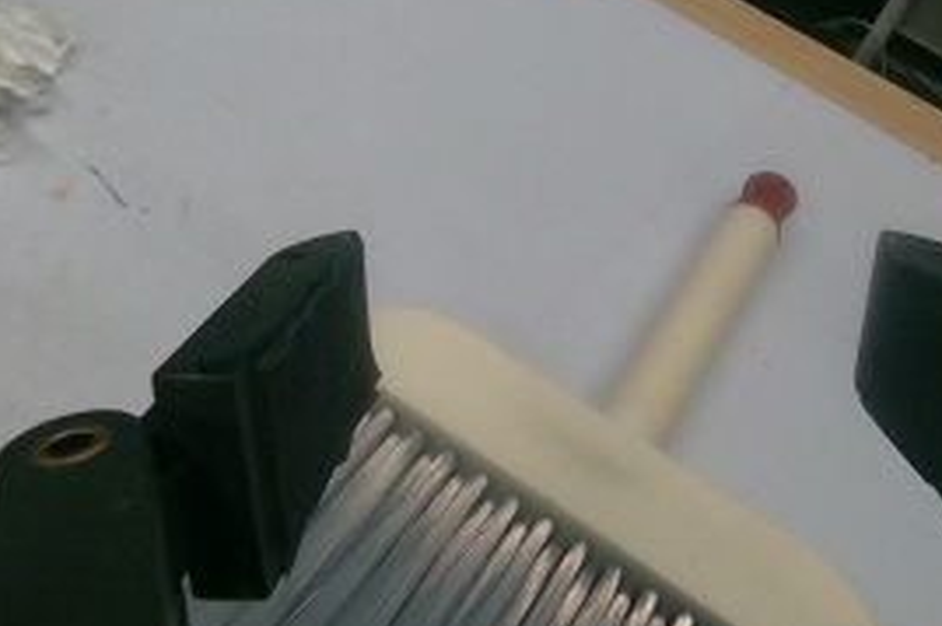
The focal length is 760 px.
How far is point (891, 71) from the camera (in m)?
1.579
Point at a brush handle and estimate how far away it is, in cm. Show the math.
Pixel: (667, 368)
Edges: (677, 286), (734, 321)
Size in the image = √((734 − 677)² + (321 − 286)²) = 67 px
Physical size ≈ 2.3 cm
Depth = focal length × physical size ÷ size in the image = 760 × 2.3 ÷ 67 = 26.1 cm
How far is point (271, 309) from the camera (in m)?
0.078
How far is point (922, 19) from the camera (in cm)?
148.8
